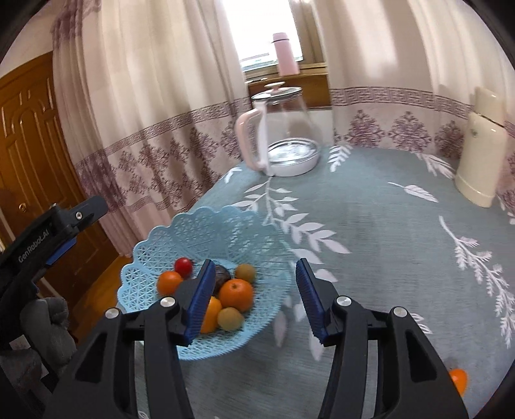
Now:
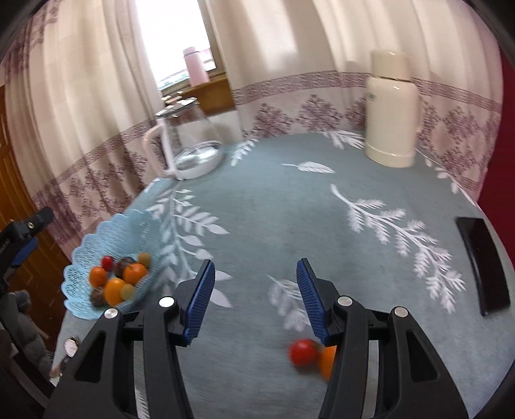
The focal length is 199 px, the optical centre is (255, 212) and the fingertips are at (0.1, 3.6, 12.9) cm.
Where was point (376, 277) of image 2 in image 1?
[474, 314]
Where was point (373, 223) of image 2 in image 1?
[472, 262]
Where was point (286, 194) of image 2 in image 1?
[402, 217]
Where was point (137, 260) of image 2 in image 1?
[235, 273]
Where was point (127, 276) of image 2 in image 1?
[229, 296]
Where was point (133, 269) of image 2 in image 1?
[236, 288]
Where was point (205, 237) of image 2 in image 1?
[323, 253]
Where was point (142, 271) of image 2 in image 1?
[247, 290]
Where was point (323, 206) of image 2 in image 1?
[436, 237]
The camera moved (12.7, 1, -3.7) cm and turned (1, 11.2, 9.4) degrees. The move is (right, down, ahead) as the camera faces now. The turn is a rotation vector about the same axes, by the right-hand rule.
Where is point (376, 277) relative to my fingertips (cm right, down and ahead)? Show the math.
In image 1: (474, 314)
Lens distortion: too large to triangulate
Depth by eye ~ 18.4 cm
Right of the camera ~ 13.5 cm
Down from the camera ~ 7.2 cm
Offset = (right, down, depth) - fingertips = (13.5, 7.2, 18.4) - (0.1, 3.6, 12.9) = (13.4, 3.6, 5.5) cm
Is that point where the fingertips would close? no
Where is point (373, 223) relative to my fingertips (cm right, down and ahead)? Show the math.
In image 1: (472, 262)
Lens distortion: too large to triangulate
Depth by eye ~ 24.0 cm
Right of the camera ~ 16.3 cm
Down from the camera ~ 1.5 cm
Offset = (right, down, depth) - fingertips = (16.3, 1.5, 24.0) - (0.1, 3.6, 12.9) = (16.2, -2.1, 11.1) cm
Is that point where the fingertips would close? no
